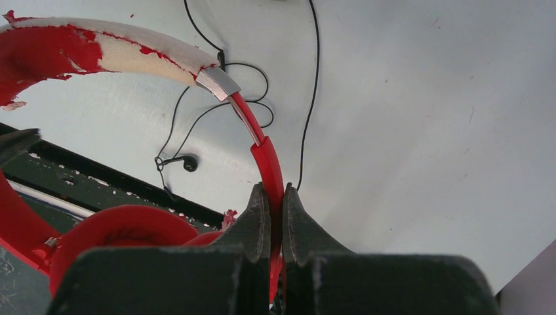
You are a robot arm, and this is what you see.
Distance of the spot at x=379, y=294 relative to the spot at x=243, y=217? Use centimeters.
The Euclidean distance from the spot at x=243, y=217 to the spot at x=379, y=294 measures 7 centimeters.
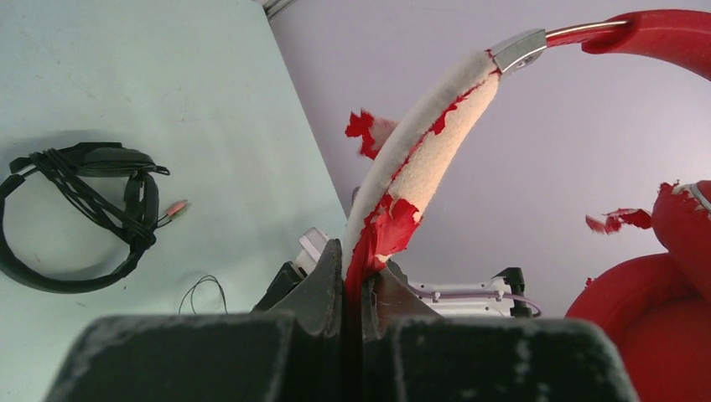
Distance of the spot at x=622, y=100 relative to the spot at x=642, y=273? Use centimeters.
The Euclidean distance from the spot at x=642, y=273 to the spot at x=622, y=100 measures 69 centimeters.
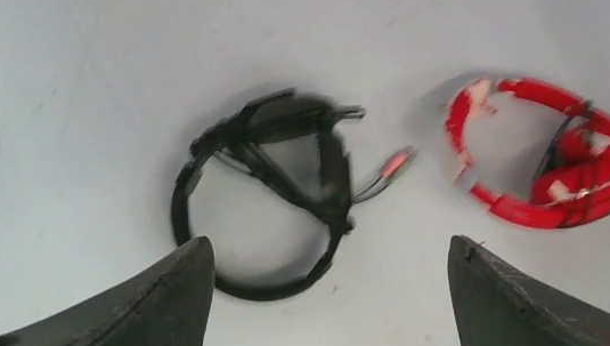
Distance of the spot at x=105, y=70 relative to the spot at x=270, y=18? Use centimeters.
The Euclidean distance from the spot at x=270, y=18 to the spot at x=105, y=70 measures 18 centimeters.
